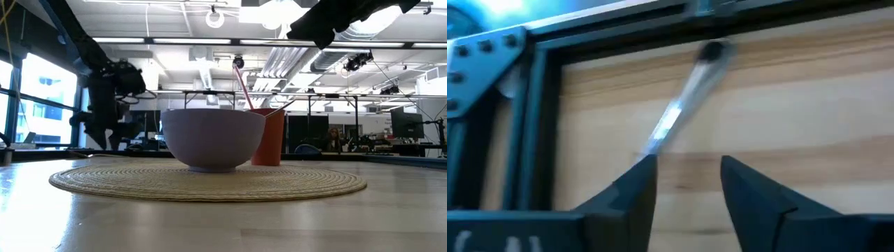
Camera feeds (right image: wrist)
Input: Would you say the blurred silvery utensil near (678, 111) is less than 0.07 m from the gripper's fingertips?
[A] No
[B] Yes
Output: [B] Yes
